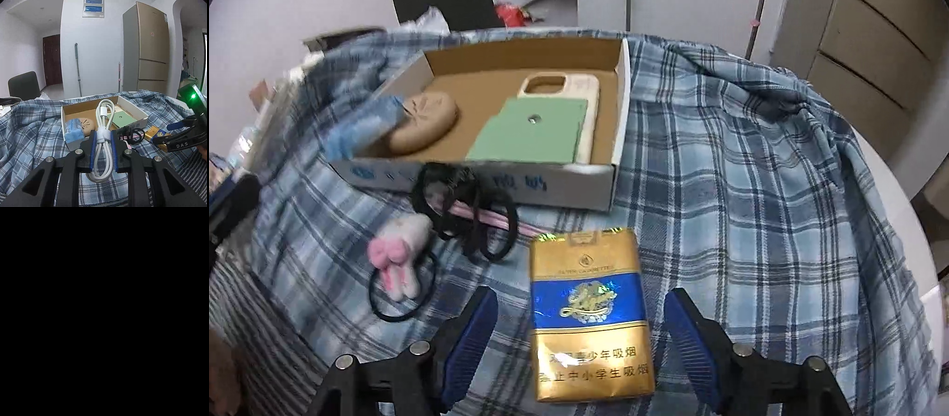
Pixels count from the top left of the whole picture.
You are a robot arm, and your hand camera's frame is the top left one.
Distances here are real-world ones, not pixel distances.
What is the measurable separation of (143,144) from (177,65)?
1.656m

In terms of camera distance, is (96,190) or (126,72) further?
(126,72)

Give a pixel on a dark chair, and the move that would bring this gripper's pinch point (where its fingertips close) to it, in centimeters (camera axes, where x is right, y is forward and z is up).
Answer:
(24, 86), offset (-80.5, 61.1, 22.6)

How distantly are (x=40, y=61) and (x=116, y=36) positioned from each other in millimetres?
3195

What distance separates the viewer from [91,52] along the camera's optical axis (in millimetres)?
1278

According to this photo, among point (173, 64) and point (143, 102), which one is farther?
point (173, 64)

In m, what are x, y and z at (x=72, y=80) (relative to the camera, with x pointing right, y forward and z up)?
(-0.464, 1.378, 0.345)

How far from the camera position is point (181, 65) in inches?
48.09

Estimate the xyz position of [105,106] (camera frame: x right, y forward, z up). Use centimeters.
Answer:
(0.3, 16.4, -0.5)

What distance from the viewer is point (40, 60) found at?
2936mm

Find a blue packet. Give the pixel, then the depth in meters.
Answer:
(73, 129), 0.199 meters

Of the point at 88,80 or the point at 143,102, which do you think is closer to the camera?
the point at 143,102

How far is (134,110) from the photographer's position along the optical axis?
33.4 centimetres

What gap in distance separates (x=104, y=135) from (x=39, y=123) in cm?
27.6

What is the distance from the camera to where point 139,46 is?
3.091 ft

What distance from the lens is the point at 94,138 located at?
101 mm

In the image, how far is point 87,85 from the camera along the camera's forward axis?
1.466 m

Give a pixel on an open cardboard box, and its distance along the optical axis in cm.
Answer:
[135,108], 32.7 cm

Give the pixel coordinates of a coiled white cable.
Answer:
(104,111)

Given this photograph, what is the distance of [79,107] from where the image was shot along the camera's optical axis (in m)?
0.366

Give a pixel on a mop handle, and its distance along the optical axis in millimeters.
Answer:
(77, 70), 1330 millimeters

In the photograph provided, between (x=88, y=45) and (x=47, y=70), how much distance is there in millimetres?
3074

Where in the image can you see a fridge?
[152, 47]
